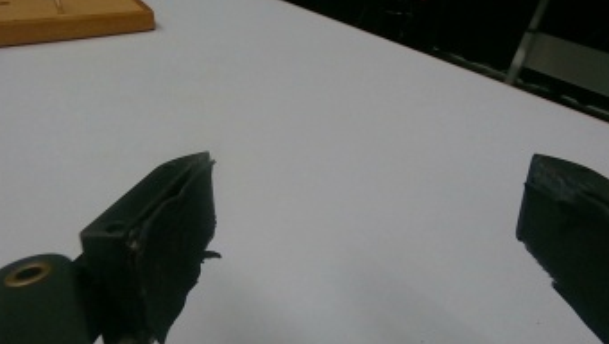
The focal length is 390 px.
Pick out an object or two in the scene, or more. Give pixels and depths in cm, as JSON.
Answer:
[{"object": "board", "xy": [45, 13], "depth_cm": 39.6}]

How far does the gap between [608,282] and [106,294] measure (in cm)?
8.5

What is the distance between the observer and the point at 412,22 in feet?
6.159

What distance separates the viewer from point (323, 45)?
0.464m

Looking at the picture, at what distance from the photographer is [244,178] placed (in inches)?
10.29

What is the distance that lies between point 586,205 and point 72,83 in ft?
1.221

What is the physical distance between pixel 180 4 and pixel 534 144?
1.521ft

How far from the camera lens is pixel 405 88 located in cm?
39.5

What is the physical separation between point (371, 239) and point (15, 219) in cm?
19.5

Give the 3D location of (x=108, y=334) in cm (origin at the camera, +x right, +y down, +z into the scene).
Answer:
(-3.4, 2.8, 7.1)

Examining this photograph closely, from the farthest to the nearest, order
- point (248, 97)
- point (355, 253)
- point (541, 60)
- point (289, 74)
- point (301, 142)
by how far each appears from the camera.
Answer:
point (541, 60), point (289, 74), point (248, 97), point (301, 142), point (355, 253)

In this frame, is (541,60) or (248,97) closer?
(248,97)

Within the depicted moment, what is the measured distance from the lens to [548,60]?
1.540 meters

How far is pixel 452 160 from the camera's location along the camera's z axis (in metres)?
0.300

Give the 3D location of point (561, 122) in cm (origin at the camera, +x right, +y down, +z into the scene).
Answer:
(25.7, -4.9, 37.1)

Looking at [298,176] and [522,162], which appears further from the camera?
[522,162]

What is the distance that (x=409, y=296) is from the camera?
200mm

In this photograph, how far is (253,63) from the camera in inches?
15.85
